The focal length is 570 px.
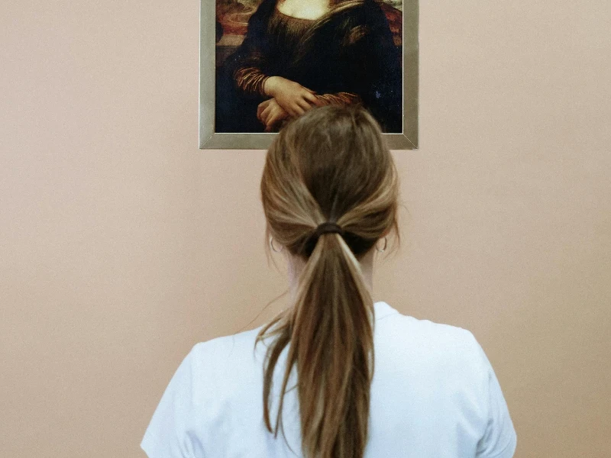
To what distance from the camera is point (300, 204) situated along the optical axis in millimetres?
818

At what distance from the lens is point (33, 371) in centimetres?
164

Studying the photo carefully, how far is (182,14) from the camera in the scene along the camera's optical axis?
1636 mm

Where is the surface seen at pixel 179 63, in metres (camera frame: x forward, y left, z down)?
(1.64, 0.36, -0.47)

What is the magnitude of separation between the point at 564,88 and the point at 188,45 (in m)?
1.09

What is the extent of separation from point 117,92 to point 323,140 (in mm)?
1011

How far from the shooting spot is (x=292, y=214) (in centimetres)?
82

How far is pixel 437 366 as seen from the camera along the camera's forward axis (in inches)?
33.8

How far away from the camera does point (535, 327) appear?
5.41 ft

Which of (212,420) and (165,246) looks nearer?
(212,420)

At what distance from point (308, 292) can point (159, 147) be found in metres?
0.96

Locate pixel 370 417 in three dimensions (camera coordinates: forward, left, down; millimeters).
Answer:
(842, -95, 277)

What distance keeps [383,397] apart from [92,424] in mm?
1108

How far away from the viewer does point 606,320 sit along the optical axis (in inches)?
65.2

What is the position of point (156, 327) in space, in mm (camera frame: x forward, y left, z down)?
(1643, 425, 279)

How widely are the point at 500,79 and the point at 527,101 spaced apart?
0.33ft

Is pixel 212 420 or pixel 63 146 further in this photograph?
pixel 63 146

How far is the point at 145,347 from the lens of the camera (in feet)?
5.39

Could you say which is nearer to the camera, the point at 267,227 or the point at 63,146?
the point at 267,227

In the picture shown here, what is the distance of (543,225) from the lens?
1.64 metres

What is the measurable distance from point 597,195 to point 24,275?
166 centimetres
